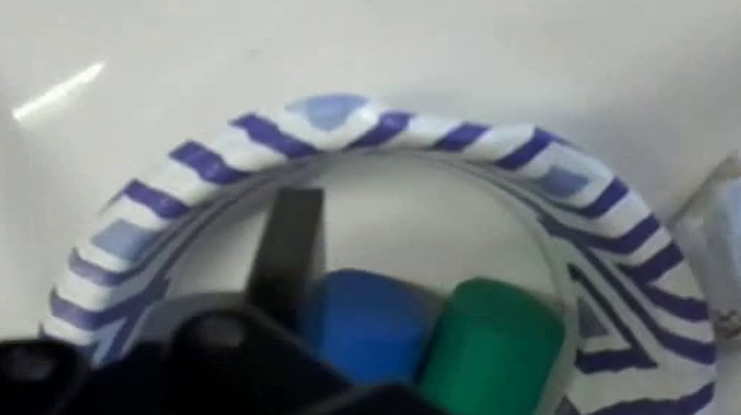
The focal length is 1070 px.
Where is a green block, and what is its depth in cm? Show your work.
Position in the image: (494, 348)
Edge pixels: (432, 338), (546, 382)
Size in the image = √((546 - 432)² + (382 - 338)²) = 122 px
Physical size ≈ 2.9 cm
Distance from the camera = focal length · physical size / size in the image = 1070 · 2.9 / 122 = 25.4 cm
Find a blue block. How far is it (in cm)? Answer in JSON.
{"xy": [365, 317], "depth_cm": 24.9}
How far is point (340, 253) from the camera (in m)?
0.260
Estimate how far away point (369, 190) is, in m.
0.254
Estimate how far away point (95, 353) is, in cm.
23.3
